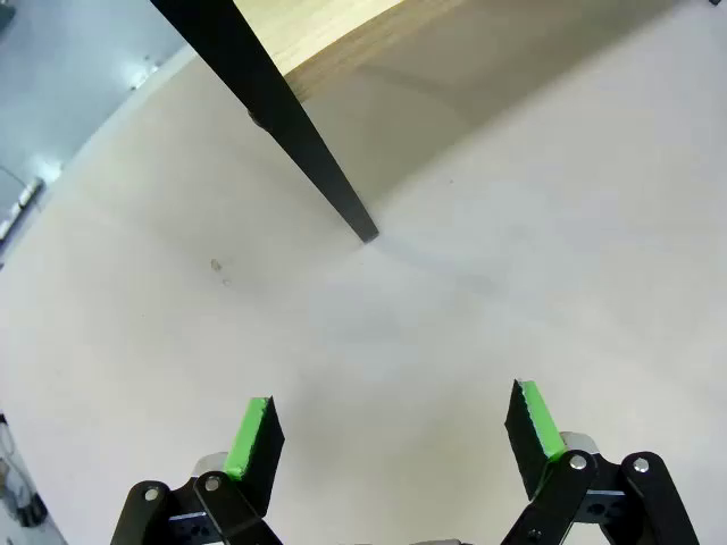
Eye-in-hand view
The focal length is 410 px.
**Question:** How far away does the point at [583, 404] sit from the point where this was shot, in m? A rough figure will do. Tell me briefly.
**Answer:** About 0.21 metres from the camera.

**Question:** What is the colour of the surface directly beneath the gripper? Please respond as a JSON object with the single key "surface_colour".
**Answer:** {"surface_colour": "off-white"}

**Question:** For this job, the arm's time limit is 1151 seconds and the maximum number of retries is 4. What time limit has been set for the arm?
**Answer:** 1151 seconds

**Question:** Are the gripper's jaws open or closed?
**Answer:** Open

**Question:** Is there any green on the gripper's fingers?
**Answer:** Yes, there is.

